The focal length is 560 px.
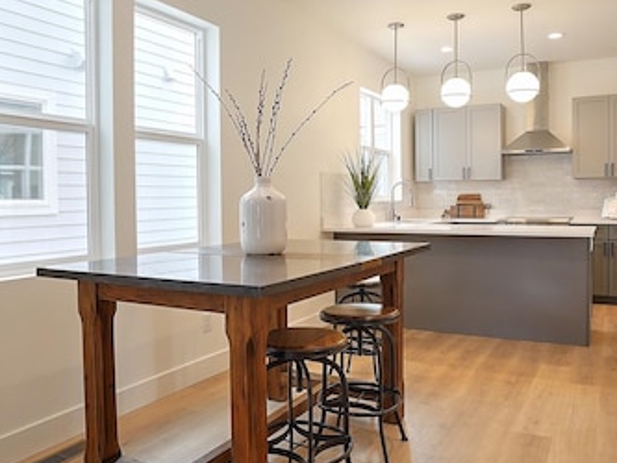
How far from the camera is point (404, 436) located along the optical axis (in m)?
2.69

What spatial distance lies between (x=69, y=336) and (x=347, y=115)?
3.43 meters

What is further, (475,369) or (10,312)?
(475,369)

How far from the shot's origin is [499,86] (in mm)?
6716

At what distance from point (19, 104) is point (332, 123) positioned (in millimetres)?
2938

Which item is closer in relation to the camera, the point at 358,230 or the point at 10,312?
the point at 10,312

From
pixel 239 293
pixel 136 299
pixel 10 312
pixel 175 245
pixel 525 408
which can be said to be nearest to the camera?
pixel 239 293

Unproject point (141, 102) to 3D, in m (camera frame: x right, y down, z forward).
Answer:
(-0.99, -0.77, 3.34)

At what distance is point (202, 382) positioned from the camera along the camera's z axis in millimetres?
3601

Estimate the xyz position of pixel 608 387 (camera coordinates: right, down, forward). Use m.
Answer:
(1.81, 0.94, 3.31)

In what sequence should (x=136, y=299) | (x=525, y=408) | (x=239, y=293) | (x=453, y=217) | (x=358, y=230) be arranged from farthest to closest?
1. (x=453, y=217)
2. (x=358, y=230)
3. (x=525, y=408)
4. (x=136, y=299)
5. (x=239, y=293)

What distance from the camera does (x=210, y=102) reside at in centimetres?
379

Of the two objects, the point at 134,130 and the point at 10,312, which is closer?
the point at 10,312

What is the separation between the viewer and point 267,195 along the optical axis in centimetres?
241

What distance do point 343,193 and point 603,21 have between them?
278 centimetres

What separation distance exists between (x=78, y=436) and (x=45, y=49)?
1.92m

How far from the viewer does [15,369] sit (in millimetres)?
2571

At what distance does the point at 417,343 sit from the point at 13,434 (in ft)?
9.34

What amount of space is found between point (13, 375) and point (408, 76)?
5.75 m

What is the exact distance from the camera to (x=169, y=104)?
140 inches

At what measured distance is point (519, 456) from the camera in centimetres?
247

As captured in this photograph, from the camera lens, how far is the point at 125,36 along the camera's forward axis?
3.06m

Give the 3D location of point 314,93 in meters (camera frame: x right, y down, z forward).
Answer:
(0.05, -1.20, 4.81)
